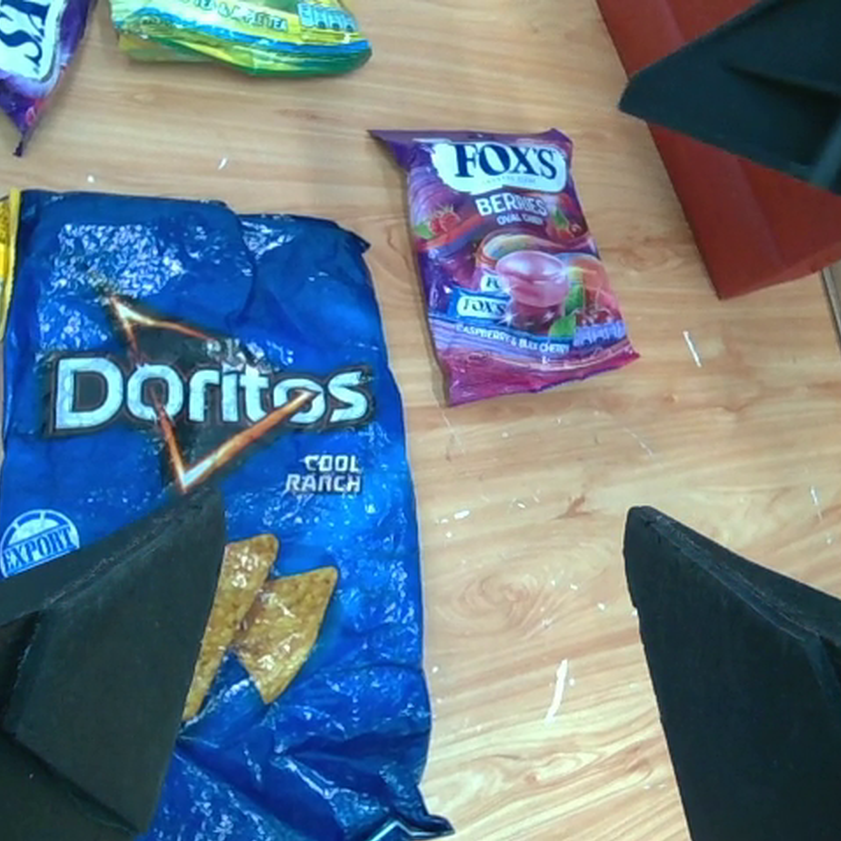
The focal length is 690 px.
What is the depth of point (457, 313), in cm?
37.4
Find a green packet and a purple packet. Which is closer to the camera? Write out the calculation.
Green packet: pixel (260, 35), depth ≈ 34.4 cm
Purple packet: pixel (522, 302), depth ≈ 38.3 cm
Compare the depths: 34.4 < 38.3
Answer: green packet
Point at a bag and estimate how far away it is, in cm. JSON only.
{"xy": [194, 343], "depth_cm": 30.0}
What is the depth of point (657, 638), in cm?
12.7
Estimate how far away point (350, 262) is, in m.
0.345
